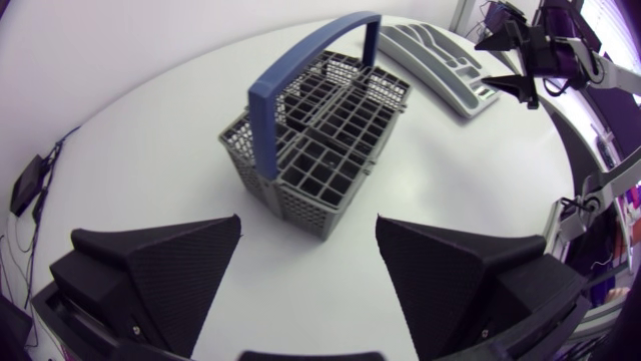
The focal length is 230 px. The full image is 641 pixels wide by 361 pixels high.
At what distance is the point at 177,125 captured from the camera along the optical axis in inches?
15.66

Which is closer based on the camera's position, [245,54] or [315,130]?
[315,130]

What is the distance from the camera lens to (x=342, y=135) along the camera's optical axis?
0.232m

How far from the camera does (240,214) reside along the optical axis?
305 mm

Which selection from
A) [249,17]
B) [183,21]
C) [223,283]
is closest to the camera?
[223,283]

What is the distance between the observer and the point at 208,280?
0.236 feet

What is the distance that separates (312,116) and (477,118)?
1.431 feet

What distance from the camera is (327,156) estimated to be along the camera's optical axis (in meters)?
0.217

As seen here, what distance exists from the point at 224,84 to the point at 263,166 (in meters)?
0.363

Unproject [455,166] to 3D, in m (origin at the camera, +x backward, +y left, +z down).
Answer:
(-0.352, -0.261, 0.006)

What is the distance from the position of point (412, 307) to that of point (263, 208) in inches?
10.49

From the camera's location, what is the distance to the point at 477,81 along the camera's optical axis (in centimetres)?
45.8

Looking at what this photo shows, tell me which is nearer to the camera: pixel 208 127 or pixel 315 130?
pixel 315 130

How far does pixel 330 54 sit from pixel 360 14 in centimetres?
12.1

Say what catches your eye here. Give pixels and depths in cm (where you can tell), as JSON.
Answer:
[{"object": "organizer", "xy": [441, 54]}, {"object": "basket", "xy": [321, 150], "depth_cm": 22.0}]

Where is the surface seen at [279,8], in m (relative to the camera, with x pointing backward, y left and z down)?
(-0.576, 0.096, -0.477)

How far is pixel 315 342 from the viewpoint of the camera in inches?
8.42

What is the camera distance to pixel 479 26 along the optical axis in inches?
38.46
